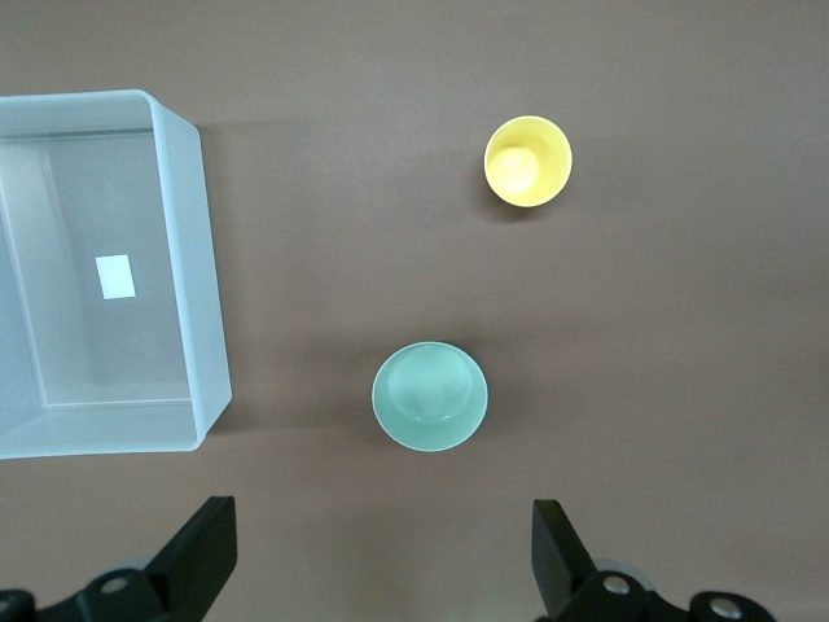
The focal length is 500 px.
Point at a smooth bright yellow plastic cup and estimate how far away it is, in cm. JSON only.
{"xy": [527, 158], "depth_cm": 51.5}
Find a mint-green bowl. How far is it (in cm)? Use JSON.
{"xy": [430, 398], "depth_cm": 57.6}
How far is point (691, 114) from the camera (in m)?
0.508
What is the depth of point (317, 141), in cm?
51.6
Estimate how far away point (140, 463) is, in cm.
59.1
